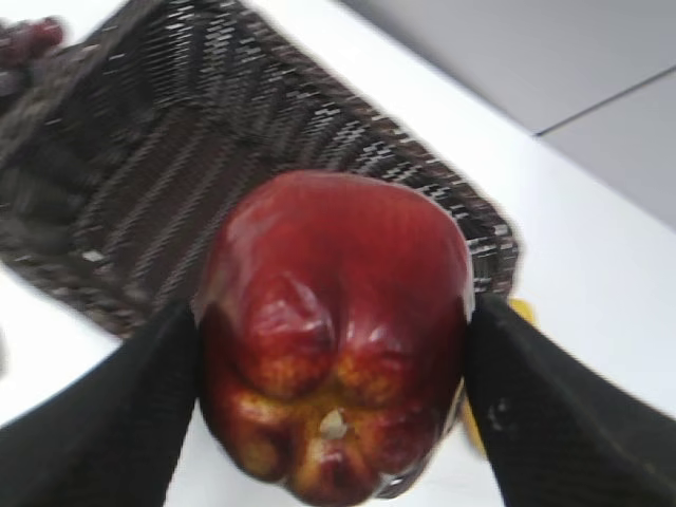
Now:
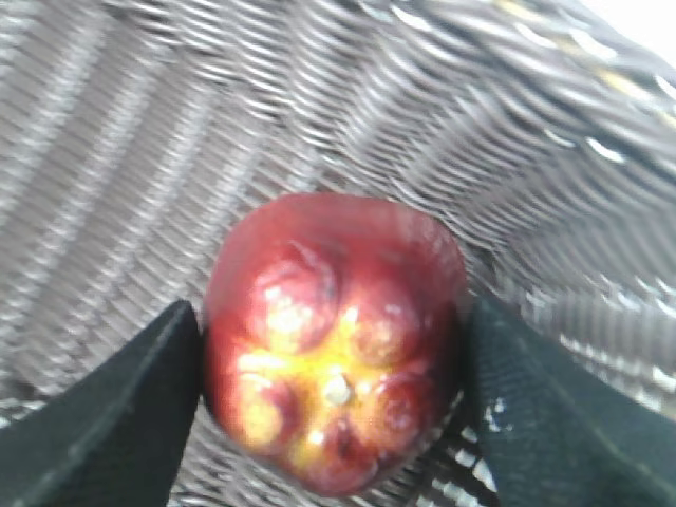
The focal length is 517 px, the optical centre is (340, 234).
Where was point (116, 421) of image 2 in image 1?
on the gripper
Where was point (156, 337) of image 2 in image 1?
on the gripper
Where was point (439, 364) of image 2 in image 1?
moved
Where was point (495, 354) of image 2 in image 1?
on the gripper
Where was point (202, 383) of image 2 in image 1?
on the gripper
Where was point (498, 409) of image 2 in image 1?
on the gripper
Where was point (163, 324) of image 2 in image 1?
on the gripper
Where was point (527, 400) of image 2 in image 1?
on the gripper
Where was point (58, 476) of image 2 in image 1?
on the gripper
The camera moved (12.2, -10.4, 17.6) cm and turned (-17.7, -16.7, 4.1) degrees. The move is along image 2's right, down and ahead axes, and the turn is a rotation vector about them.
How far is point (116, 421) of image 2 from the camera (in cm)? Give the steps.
In image 1: it moves with the camera, so can't triangulate
Estimated depth ≈ 7.5 cm
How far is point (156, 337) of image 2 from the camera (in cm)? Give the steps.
In image 1: it moves with the camera, so can't triangulate
Estimated depth ≈ 9.8 cm
